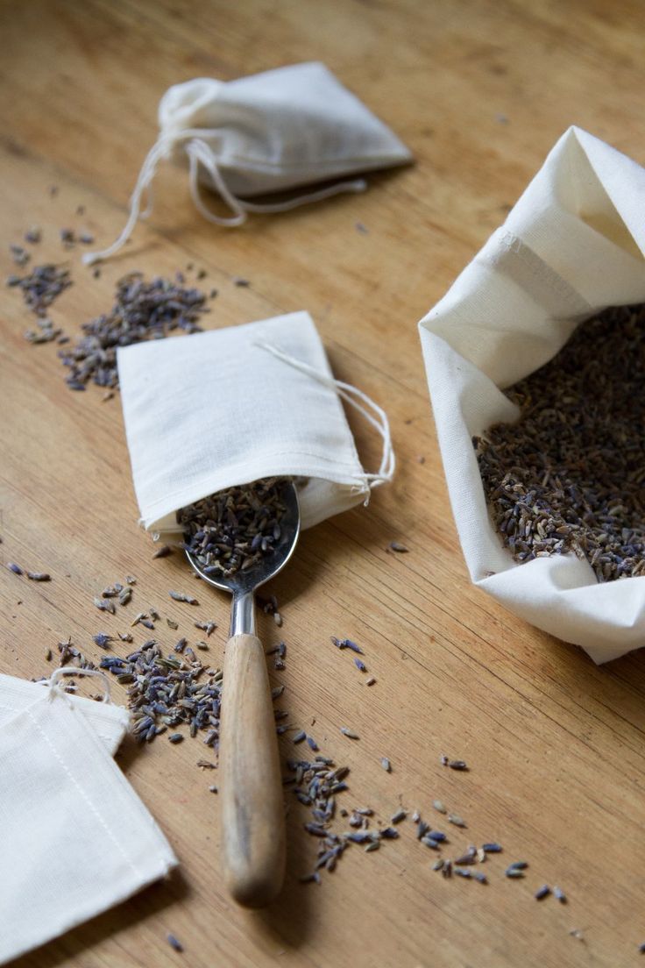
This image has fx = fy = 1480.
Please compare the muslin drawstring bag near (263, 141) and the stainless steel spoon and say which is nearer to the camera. The stainless steel spoon
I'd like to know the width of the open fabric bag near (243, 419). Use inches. 3.2 inches
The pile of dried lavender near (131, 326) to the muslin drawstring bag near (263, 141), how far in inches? 4.2 inches
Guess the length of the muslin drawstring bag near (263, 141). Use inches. 4.0 inches
